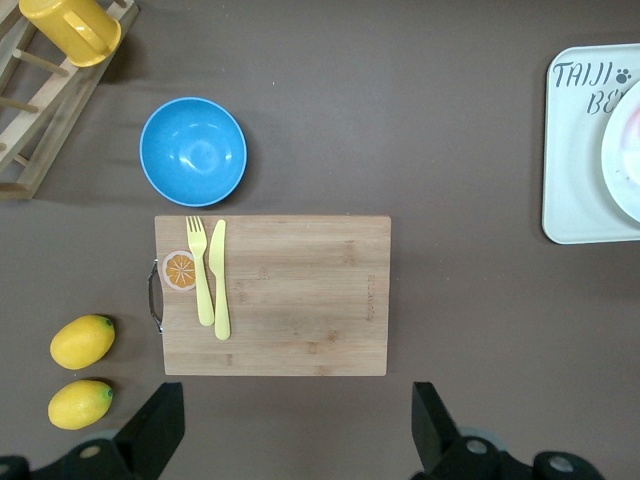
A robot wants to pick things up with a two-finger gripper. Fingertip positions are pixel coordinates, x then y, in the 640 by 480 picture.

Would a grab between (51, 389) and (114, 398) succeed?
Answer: Yes

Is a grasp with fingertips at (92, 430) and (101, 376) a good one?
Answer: Yes

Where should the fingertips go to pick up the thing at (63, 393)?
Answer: [[67, 375], [97, 426]]

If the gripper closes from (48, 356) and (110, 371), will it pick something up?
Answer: No

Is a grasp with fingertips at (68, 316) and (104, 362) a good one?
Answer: Yes

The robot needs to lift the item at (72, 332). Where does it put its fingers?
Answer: [[67, 315], [105, 363]]

